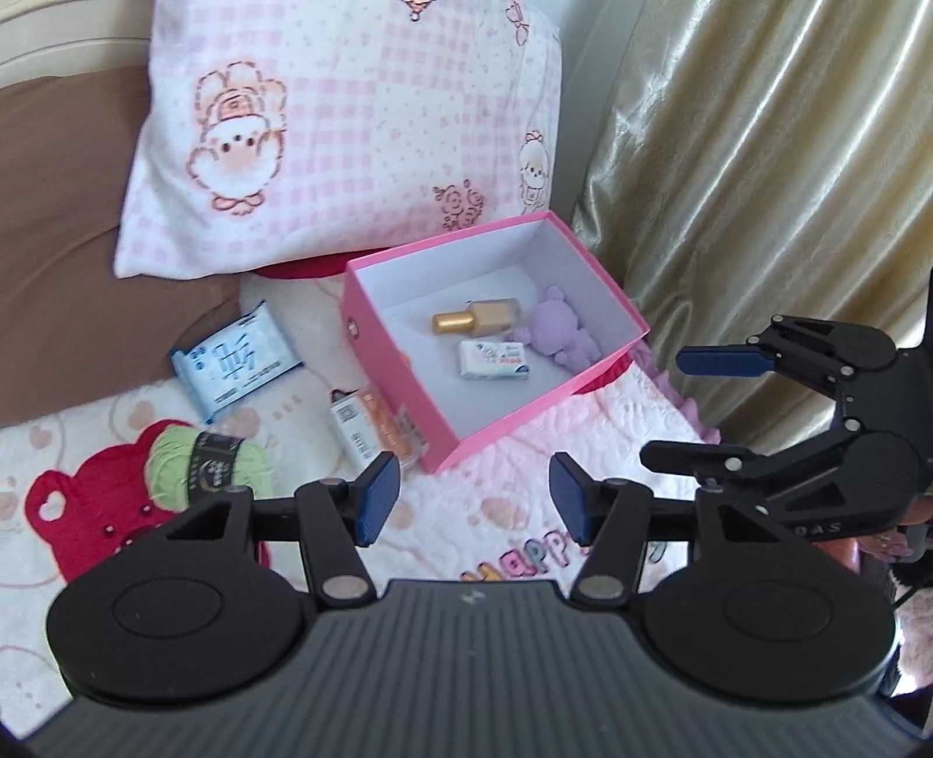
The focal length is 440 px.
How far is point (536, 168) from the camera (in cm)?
64.4
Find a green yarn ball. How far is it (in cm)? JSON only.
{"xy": [167, 464], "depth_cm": 29.3}
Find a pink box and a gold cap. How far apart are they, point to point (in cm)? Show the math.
Pink box: pixel (393, 293), depth ≈ 49.6 cm
Gold cap: pixel (442, 322), depth ≈ 50.3 cm
Gap in the image plane ≈ 6.5 cm
Depth gap = 50.3 − 49.6 = 0.7 cm
Straight-line distance = √(gap in the image plane² + depth gap²) = √(6.5² + 0.7²) = 6.5 cm
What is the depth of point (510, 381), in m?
0.517
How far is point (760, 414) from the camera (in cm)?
72.3
